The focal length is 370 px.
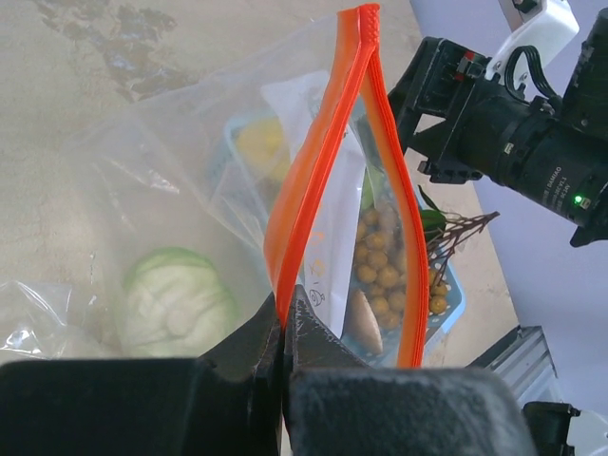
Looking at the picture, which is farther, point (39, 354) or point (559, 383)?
point (559, 383)

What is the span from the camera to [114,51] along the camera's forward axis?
1.174 feet

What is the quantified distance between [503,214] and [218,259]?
0.574 m

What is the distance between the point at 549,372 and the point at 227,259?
65.5 cm

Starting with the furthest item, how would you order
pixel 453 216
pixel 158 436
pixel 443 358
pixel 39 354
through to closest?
pixel 453 216
pixel 443 358
pixel 39 354
pixel 158 436

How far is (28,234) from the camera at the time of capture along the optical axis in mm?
285

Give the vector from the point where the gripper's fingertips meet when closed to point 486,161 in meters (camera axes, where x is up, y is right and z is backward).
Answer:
(0.075, 0.137, -0.119)

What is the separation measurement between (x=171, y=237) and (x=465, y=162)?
0.875 ft

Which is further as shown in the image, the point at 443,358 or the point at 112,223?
the point at 443,358

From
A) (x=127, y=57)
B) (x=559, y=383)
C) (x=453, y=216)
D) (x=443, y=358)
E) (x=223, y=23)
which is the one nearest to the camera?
(x=127, y=57)

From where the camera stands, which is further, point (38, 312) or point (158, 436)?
point (38, 312)

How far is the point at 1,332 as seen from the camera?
0.862 ft

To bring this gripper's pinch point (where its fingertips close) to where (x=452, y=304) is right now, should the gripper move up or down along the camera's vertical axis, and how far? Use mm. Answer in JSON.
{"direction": "down", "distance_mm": 64}

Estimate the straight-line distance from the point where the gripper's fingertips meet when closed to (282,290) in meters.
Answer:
0.037

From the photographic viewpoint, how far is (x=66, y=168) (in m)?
0.310

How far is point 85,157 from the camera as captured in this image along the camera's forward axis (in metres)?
0.322

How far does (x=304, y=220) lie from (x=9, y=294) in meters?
0.278

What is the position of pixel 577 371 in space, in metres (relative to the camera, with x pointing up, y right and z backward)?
(-0.254, 0.485, -0.660)

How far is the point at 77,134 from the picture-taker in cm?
32.2

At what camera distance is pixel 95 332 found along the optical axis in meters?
0.295

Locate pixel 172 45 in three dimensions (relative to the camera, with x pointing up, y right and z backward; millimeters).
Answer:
(202, -148, -396)

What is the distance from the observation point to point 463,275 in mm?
603

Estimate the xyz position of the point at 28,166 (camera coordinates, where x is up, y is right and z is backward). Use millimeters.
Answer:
(52, -227, -295)

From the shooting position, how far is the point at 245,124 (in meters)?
0.395

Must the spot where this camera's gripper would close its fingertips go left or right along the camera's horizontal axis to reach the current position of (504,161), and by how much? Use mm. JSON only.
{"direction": "right", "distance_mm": 144}

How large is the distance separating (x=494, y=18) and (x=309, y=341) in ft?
2.525

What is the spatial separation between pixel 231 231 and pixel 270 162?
0.081 m
